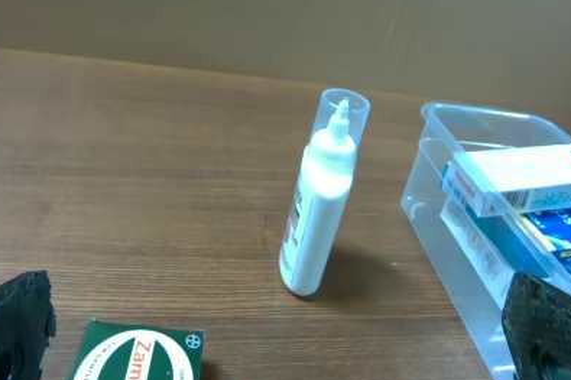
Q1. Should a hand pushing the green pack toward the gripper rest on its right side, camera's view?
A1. no

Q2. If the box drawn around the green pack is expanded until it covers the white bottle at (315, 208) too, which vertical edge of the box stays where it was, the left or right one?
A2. left

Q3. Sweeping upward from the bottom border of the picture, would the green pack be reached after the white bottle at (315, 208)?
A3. no

